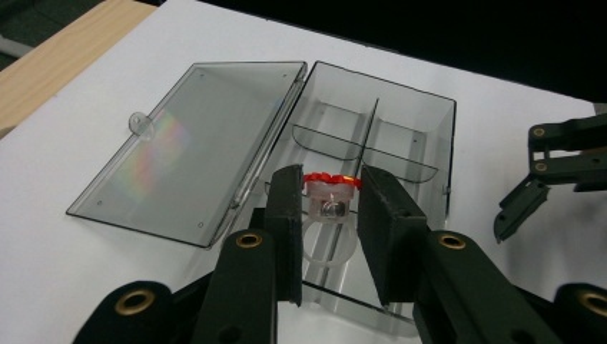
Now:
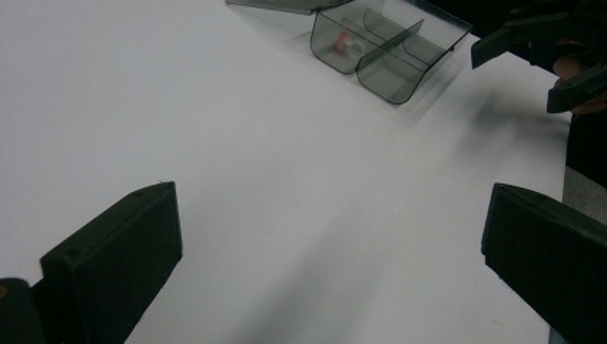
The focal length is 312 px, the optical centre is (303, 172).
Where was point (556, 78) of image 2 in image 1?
[560, 96]
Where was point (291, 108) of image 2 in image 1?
out of view
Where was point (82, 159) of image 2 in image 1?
out of view
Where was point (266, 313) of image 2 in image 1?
out of view
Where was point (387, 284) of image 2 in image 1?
out of view
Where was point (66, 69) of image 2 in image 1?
out of view
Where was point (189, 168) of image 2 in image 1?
out of view
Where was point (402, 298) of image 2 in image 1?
out of view
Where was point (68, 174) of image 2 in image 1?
out of view
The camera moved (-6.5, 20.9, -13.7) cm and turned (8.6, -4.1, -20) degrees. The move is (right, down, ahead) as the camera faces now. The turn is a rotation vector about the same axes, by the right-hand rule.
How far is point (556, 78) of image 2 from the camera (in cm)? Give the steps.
Match in image 1: (560, 96)
Lens distortion: small
Without the rotation = (560, 96) rotated by (-8.6, 4.1, 20) degrees = (602, 241)
Shift in y = 241 - 78 = 163 px
Pixels from centre = 241 - 172 = 69 px
Depth = (focal length · move down - pixels from centre · move ahead) / shift = (312 · 20.9 - 69 · (-13.7)) / 163 = (6520.8 - (-945.3)) / 163 = 7466.1 / 163 = 45.8 cm
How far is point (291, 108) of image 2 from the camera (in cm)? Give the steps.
Match in image 1: out of view, so can't triangulate
Depth ≈ 27.4 cm
